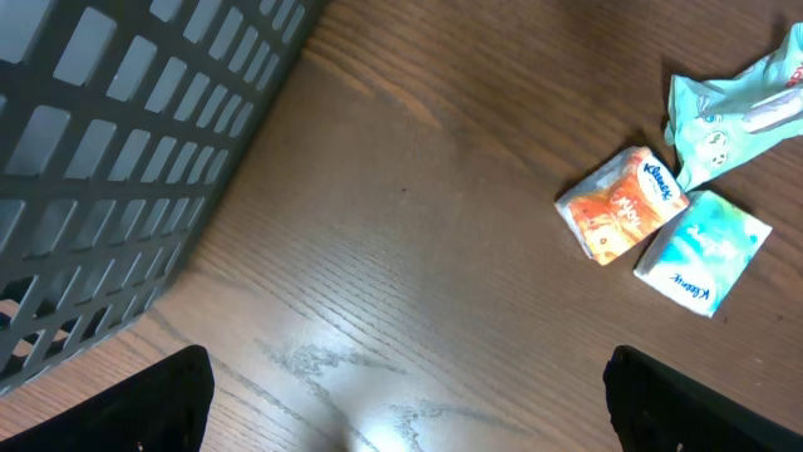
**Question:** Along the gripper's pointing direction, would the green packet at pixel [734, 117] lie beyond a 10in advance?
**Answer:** No

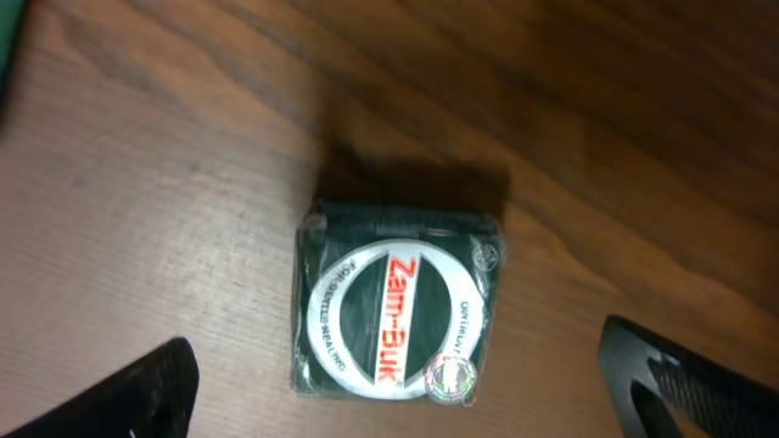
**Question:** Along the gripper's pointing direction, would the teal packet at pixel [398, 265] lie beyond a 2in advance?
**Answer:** No

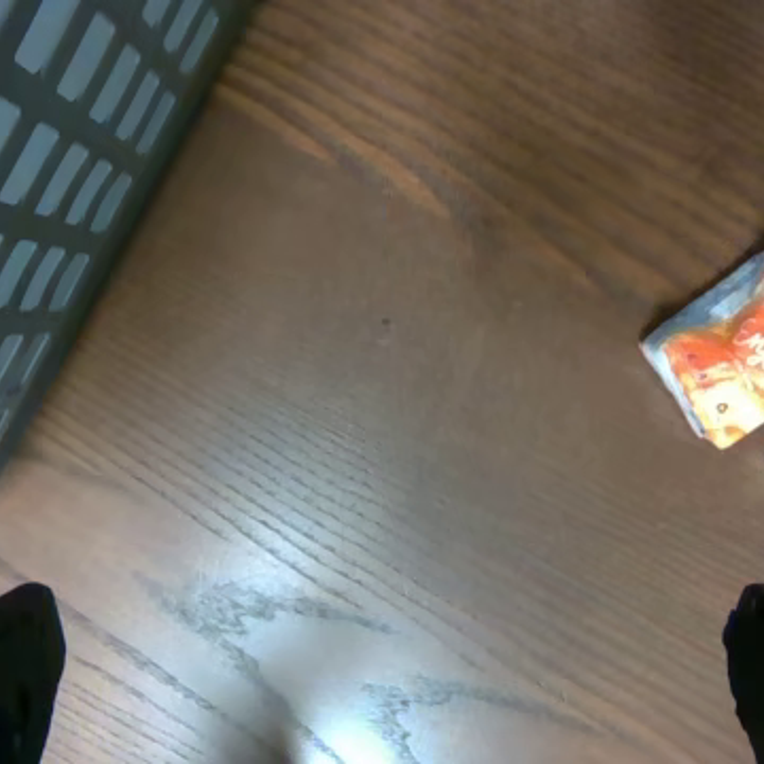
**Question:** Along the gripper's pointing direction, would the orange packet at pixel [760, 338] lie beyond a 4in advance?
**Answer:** Yes

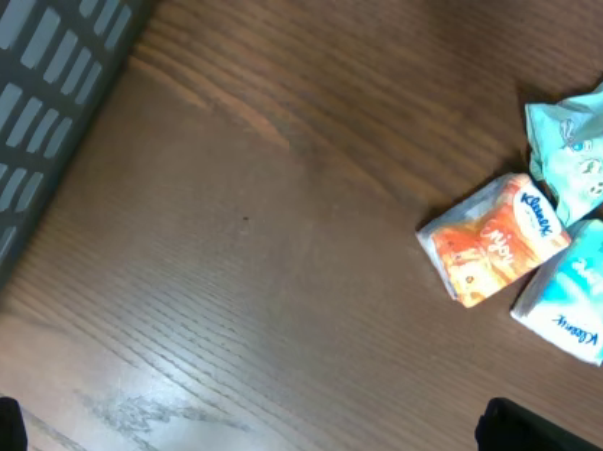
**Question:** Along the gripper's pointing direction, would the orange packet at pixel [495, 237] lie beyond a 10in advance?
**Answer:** No

